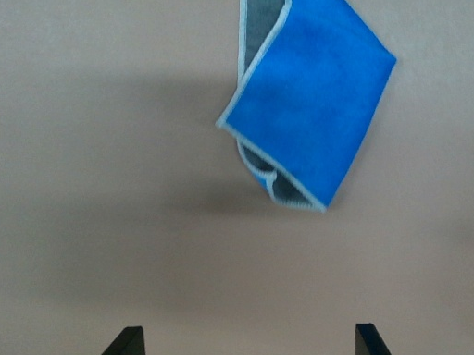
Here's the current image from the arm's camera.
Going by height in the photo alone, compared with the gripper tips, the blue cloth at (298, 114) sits higher.
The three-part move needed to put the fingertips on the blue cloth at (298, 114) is 34 mm to the right, 117 mm up and 175 mm forward.
